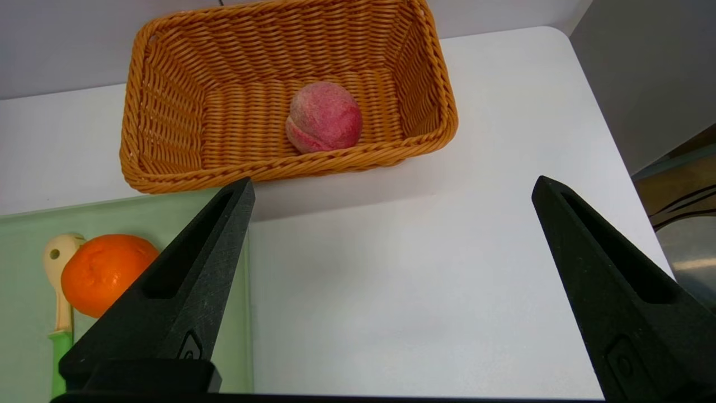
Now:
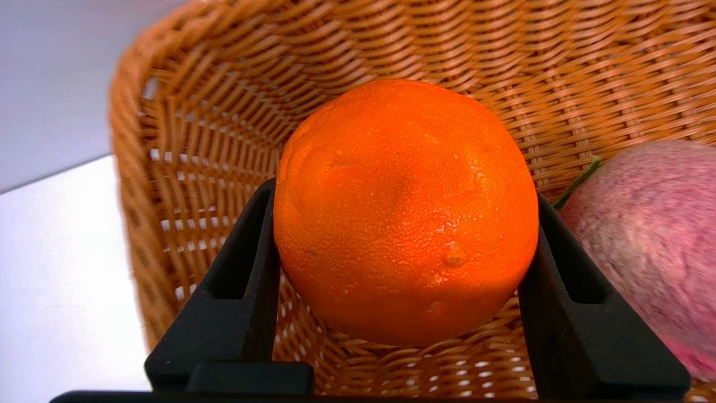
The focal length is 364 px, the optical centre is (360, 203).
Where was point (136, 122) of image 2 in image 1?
[144, 45]
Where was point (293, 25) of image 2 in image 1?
[214, 28]
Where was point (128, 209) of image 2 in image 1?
[131, 71]
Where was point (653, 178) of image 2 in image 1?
[312, 85]
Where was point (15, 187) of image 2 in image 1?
[51, 94]
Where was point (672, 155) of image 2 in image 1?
[322, 82]
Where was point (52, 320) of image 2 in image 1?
[49, 162]
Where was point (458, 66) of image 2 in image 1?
[285, 64]
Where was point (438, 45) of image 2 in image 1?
[274, 52]
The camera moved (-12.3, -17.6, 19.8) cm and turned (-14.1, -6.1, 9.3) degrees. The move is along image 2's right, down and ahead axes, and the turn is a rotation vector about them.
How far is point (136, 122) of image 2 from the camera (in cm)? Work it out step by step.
Same point in image 1: (144, 45)
Lens distortion: small
With the camera's turn undone = (144, 45) rotated by (14.1, 6.1, -9.3) degrees = (138, -22)
Parallax in y = -22 - 122 = -144 px
Pixels from centre = -22 - 203 = -225 px
Depth = (focal length * move down - pixels from centre * move ahead) / parallax = (364 * (-17.6) - (-225) * 19.8) / (-144) = (-6406.4 - (-4455)) / (-144) = -1951.4 / (-144) = 13.6 cm
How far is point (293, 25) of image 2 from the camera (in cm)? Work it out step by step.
Same point in image 1: (214, 28)
Lens distortion: small
With the camera's turn undone = (214, 28) rotated by (14.1, 6.1, -9.3) degrees = (202, -60)
Parallax in x = 202 - 293 = -91 px
Pixels from centre = 202 - 360 = -158 px
Depth = (focal length * move right - pixels from centre * move ahead) / parallax = (364 * (-12.3) - (-158) * 19.8) / (-91) = (-4477.2 - (-3128.4)) / (-91) = -1348.8 / (-91) = 14.8 cm
